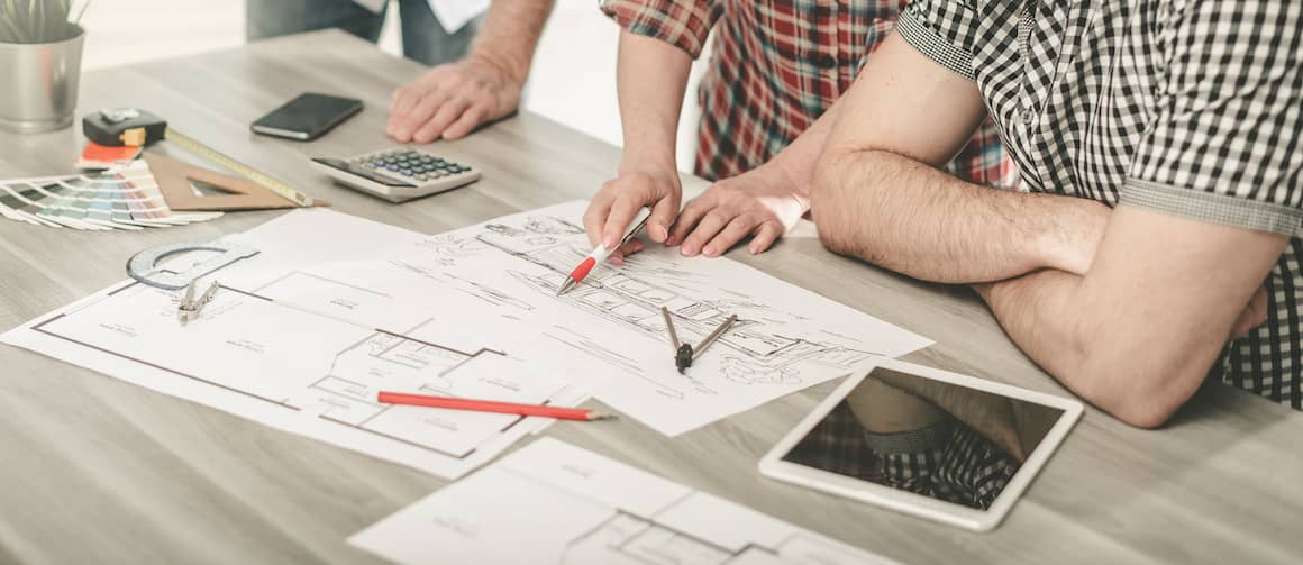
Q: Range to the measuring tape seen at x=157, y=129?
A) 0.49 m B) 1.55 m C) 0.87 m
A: B
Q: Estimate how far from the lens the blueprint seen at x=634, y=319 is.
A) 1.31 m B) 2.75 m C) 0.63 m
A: A
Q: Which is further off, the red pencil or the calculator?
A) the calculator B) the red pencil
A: A
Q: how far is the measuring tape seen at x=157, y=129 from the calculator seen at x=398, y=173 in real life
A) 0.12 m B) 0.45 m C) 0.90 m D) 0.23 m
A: D
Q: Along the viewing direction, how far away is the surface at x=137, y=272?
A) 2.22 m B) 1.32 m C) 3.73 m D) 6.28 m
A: B
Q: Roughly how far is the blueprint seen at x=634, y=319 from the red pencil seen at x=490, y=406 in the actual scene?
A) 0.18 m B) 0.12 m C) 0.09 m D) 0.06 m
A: A
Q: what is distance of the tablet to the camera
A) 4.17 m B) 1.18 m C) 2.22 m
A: B
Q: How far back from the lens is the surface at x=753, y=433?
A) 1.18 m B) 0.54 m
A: A
